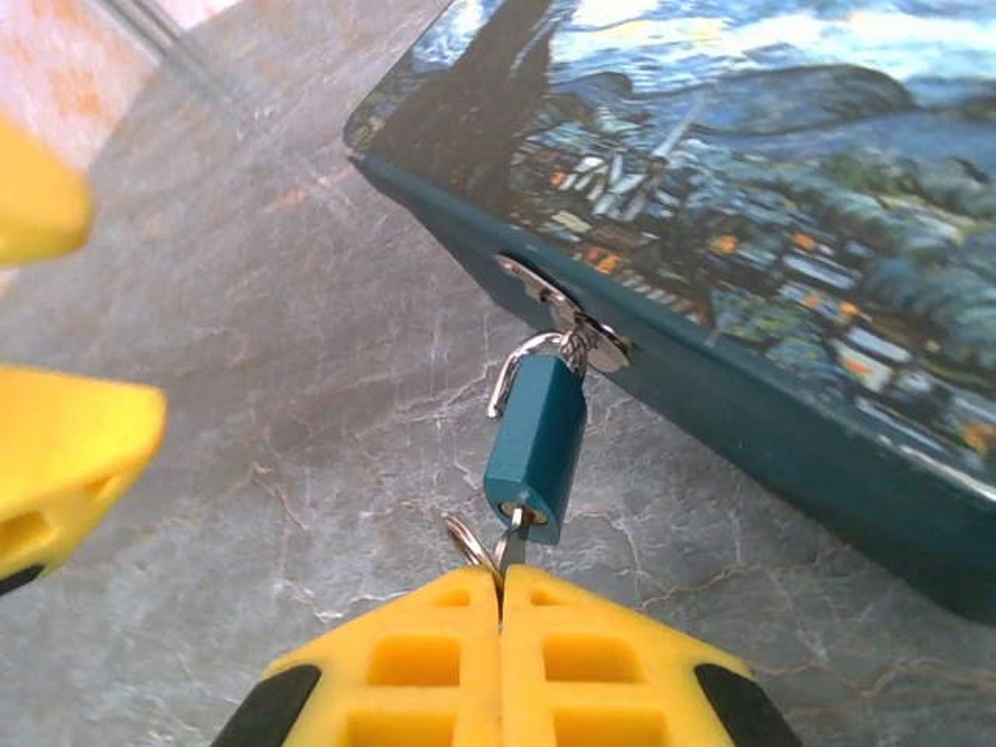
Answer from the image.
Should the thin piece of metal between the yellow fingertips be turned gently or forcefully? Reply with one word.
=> Gently
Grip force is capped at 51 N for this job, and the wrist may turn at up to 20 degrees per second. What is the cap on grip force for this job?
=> The grip force is capped at 51 N.
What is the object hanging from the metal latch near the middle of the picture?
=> A teal padlock
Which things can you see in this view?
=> There is a dark teal box with a painted lid, a metal latch, a padlock, a key with a ring, a grey marbled surface and yellow gripper fingers.
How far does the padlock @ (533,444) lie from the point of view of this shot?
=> 0.103 metres
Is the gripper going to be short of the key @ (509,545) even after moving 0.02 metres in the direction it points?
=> No
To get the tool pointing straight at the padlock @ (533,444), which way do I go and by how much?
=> 0.004 metres right, 0.016 metres up
